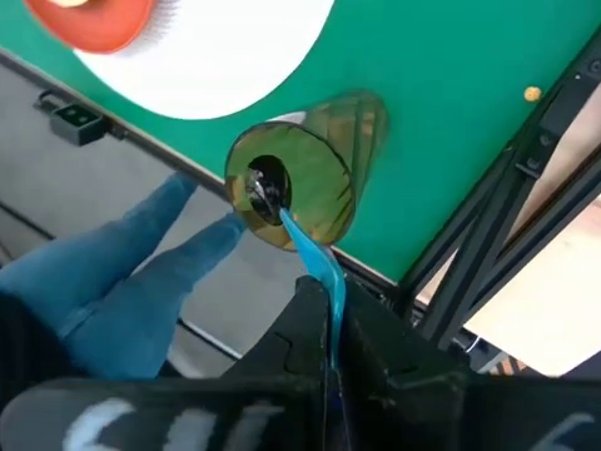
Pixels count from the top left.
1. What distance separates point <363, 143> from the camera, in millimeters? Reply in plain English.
Measured from the camera, point <363, 143> is 266mm away.
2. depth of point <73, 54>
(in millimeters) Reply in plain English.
The distance from the camera to point <73, 54> is 471mm.
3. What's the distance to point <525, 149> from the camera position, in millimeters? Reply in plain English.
Point <525, 149> is at a depth of 279mm.
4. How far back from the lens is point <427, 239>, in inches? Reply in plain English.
Along the camera's viewing axis, point <427, 239> is 15.4in out.
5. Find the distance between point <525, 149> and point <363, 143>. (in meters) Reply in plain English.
The direct distance between point <525, 149> and point <363, 143> works out to 0.112m.
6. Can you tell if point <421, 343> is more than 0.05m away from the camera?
yes
